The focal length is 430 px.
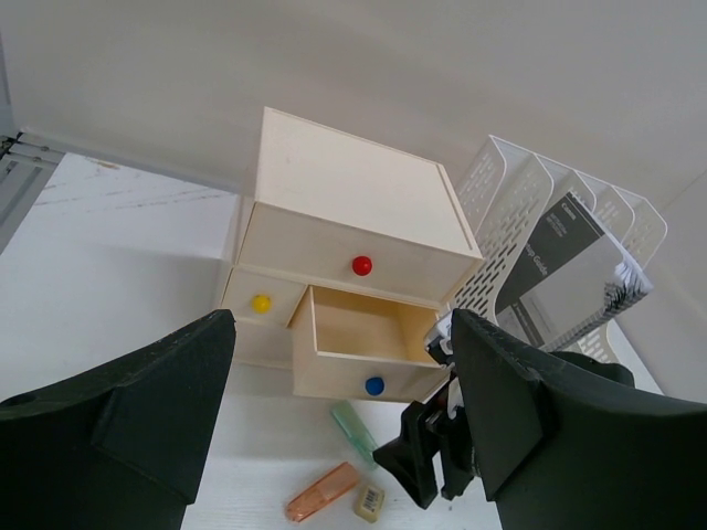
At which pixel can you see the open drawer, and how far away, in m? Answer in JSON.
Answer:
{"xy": [359, 342], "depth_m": 0.498}

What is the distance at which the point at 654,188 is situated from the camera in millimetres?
853

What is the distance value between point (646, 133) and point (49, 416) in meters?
0.935

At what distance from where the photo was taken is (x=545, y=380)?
0.083 m

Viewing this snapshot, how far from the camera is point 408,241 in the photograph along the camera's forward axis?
400 millimetres

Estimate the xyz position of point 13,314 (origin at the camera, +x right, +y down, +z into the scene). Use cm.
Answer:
(-36.0, 4.5, 44.9)

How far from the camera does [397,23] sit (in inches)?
23.36

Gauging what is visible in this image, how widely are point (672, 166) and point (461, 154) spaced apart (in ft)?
1.403

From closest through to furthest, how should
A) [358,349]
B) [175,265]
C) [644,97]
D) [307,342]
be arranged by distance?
[307,342] < [358,349] < [175,265] < [644,97]

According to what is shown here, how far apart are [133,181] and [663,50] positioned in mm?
836

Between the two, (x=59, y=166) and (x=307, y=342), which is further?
(x=59, y=166)

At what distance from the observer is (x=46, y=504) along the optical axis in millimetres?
63

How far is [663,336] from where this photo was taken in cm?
85.6

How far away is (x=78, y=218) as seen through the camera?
1.853ft

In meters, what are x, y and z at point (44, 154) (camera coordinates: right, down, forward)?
(-0.465, -0.174, 0.637)

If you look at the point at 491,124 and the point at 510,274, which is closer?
the point at 510,274

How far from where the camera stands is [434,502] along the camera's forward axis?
494 mm

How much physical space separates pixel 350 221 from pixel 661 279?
0.810 meters
